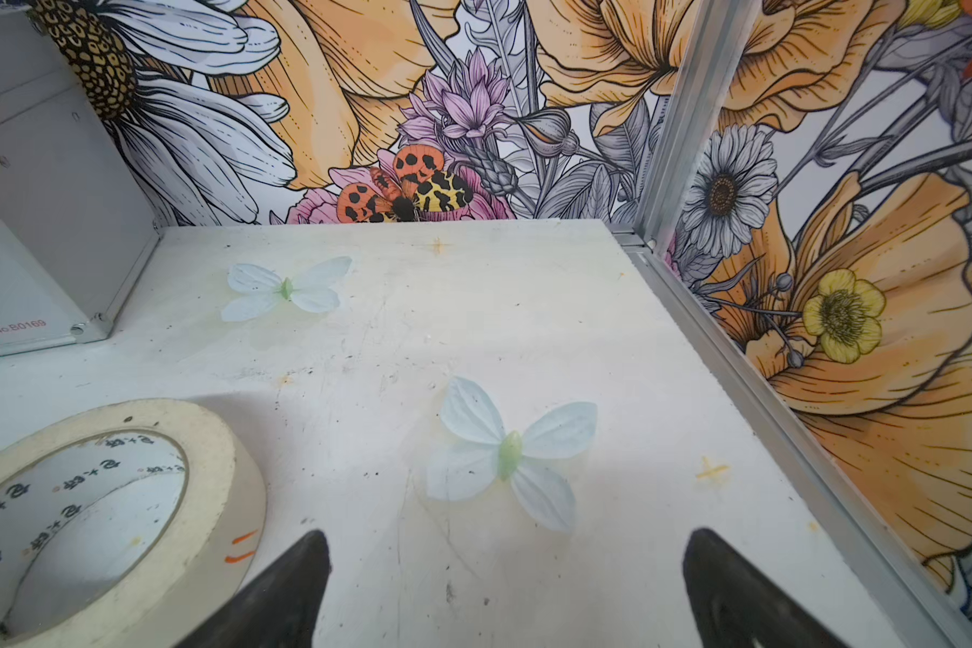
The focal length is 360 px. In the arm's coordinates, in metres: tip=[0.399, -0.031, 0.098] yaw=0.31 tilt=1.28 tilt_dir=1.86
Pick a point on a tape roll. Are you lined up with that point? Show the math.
Tape roll: pixel (153, 563)
Where the gripper would land if it went straight down: (494, 636)
Gap right in the image ≈ -0.132 m
Gap up in the image ≈ 0.015 m
Image right, in the arm's axes = (cos(yaw), sin(yaw)) = (cos(0.31), sin(0.31)) = (0.952, 0.305)
Image up, in the arm's axes = (-sin(yaw), cos(yaw)) = (-0.305, 0.952)
Move = gap right × image right + gap up × image up = -0.132 × (0.952, 0.305) + 0.015 × (-0.305, 0.952) = (-0.130, -0.026) m
Goal = tip + move = (0.399, -0.031) + (-0.130, -0.026) = (0.269, -0.057) m
Length of the move = √((-0.130)² + (-0.026)²) = 0.133 m
Lined up (within 0.02 m)? 0.133 ≥ 0.02, so no
